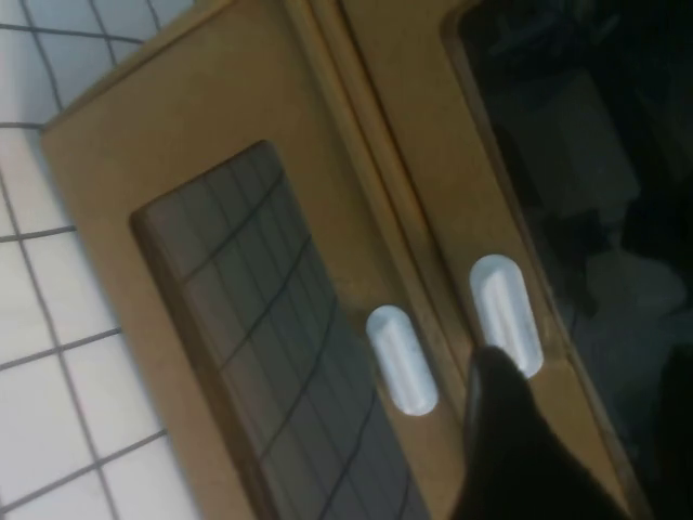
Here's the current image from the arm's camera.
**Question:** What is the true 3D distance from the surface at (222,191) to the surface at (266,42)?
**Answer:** 0.060 m

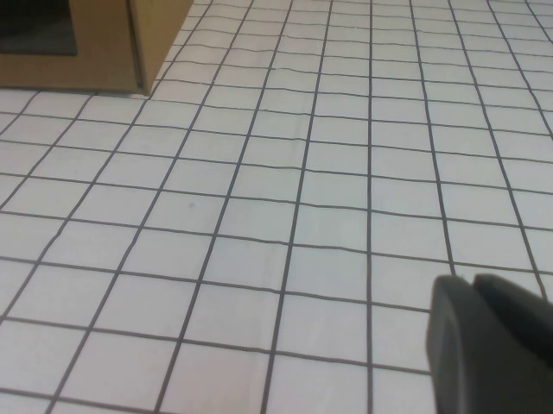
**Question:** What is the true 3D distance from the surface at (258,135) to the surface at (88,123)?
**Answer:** 0.139 m

